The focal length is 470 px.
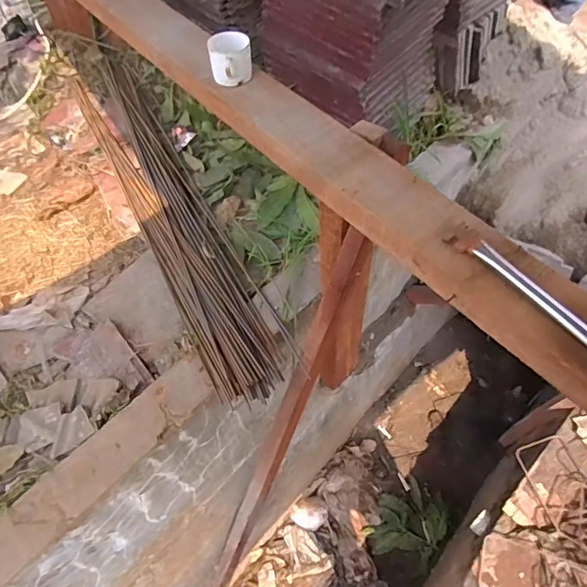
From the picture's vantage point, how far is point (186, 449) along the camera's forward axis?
3.550 feet

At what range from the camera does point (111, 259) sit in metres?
1.30

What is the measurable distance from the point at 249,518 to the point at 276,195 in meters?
0.88

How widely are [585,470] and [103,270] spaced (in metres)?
1.40

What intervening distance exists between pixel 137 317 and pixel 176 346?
0.470 feet

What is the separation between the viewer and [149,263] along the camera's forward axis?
1298 mm

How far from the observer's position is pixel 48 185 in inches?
56.42

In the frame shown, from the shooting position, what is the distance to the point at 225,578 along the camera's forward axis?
56.44 inches

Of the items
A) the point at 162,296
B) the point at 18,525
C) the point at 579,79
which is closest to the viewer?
the point at 18,525

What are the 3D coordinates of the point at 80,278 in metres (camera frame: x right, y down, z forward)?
(-0.573, -0.041, 1.269)

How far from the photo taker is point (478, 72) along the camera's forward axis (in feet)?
4.86

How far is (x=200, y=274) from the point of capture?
3.808ft

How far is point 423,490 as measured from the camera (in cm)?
179.1

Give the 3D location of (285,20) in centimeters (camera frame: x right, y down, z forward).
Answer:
(-2.0, -73.6, 127.1)

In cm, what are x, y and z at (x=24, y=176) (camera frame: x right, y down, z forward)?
(-84.9, -36.9, 148.8)

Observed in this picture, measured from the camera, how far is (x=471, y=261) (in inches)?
25.51

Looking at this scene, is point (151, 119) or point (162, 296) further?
point (151, 119)

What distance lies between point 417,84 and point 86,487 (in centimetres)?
133.1

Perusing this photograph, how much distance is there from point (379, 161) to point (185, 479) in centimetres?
88.8

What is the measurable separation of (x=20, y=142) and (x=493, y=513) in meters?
1.86

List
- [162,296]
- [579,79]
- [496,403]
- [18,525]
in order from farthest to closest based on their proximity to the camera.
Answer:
[496,403] > [579,79] > [162,296] > [18,525]

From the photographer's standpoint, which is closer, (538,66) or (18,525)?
(18,525)

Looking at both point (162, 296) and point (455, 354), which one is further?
point (455, 354)
